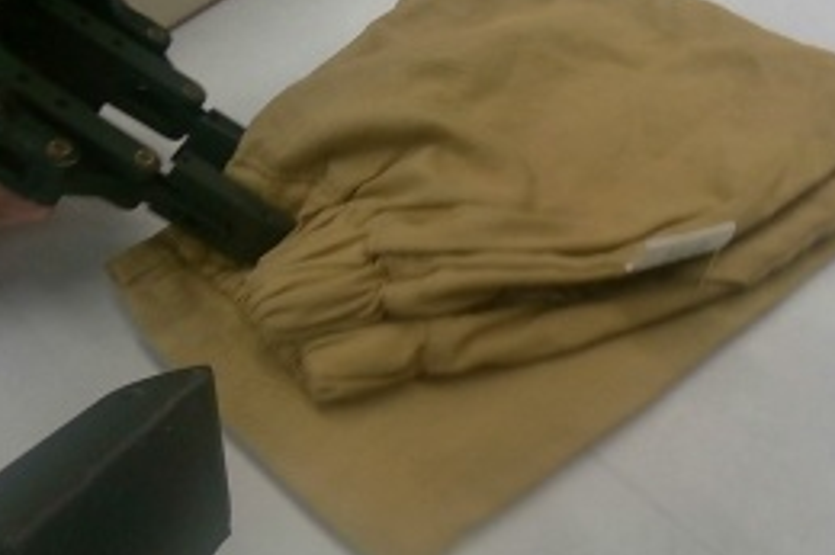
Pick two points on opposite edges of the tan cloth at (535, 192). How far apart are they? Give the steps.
Real size ~ 22.1 cm
Endpoints: (242, 434), (743, 22)
Size in the image = sqrt((743 - 242)**2 + (434 - 22)**2) = 649 px
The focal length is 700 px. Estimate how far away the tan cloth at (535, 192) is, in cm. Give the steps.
Distance = focal length * real size / size in the image = 700 * 22.1 / 649 = 23.8 cm
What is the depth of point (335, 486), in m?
0.19
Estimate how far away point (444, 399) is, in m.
0.20
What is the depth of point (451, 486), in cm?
18.3
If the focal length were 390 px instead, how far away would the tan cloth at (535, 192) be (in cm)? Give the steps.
Distance = focal length * real size / size in the image = 390 * 22.1 / 649 = 13.3 cm
